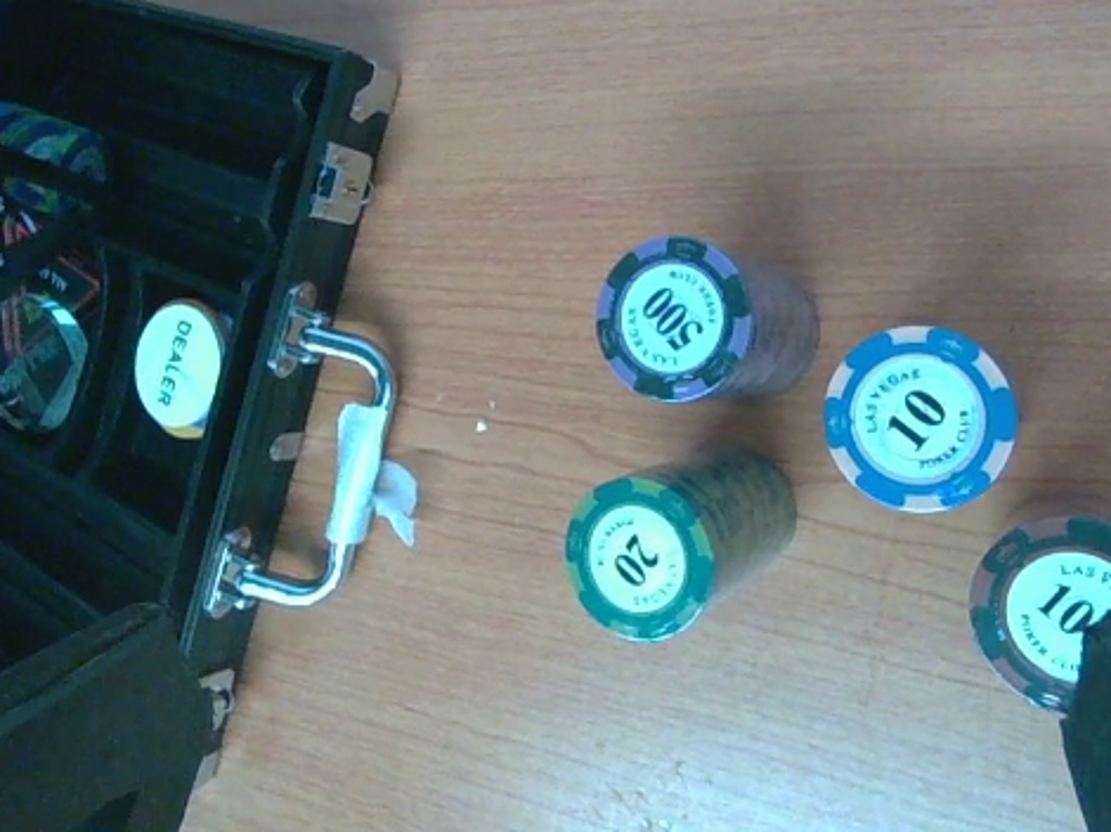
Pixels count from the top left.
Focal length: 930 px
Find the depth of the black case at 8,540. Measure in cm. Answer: roughly 40.4 centimetres
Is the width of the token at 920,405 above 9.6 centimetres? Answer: no
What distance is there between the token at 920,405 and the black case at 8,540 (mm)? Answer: roughly 400 millimetres
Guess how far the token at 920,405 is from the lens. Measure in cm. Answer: roughly 19.8 centimetres
